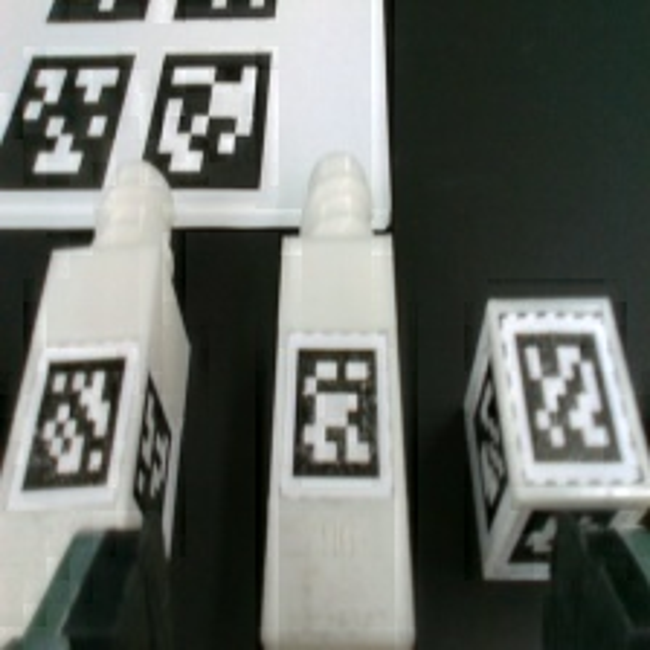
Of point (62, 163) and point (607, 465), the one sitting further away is point (62, 163).
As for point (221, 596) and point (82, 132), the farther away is point (82, 132).
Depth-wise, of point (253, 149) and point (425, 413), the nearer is point (425, 413).
